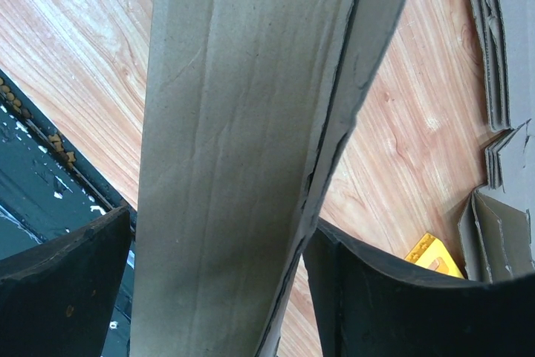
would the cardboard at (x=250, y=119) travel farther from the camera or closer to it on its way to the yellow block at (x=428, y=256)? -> farther
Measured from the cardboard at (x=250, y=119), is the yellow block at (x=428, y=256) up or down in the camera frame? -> down
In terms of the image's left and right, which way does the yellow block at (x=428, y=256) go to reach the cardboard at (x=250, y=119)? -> left
